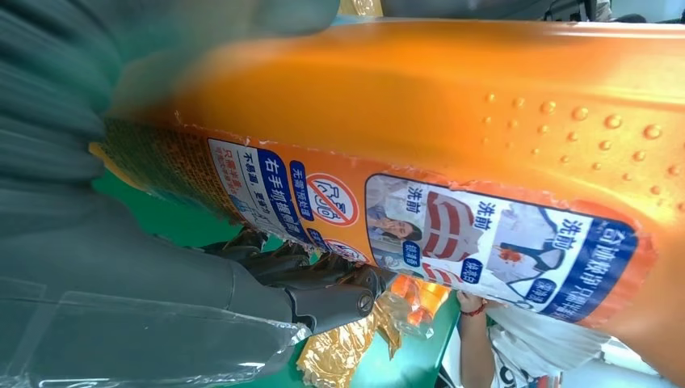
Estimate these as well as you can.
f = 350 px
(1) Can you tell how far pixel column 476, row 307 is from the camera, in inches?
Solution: 31.6
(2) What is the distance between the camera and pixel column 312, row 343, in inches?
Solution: 15.1
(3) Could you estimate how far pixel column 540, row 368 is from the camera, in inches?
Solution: 31.7
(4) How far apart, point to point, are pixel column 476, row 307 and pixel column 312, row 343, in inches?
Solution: 21.6
